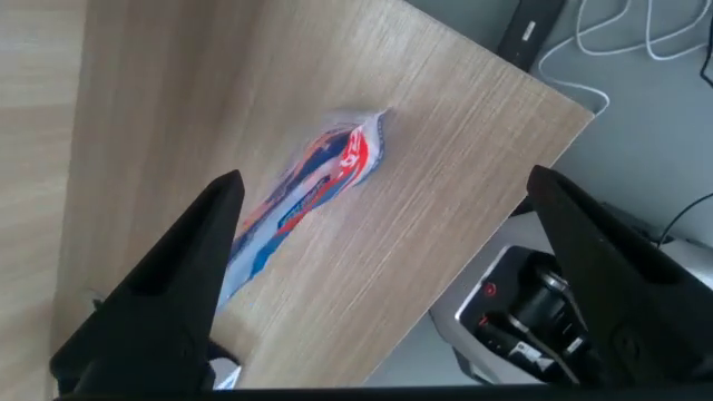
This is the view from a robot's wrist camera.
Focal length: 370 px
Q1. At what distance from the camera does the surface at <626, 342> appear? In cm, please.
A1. 7.7 centimeters

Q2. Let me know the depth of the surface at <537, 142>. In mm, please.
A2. 288 millimeters

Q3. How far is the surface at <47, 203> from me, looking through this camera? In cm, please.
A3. 48.9 centimeters

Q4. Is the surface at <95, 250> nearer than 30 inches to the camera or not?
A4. yes

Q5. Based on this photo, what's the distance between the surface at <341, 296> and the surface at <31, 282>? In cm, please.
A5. 50.7 centimeters

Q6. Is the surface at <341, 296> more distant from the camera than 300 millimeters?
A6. yes

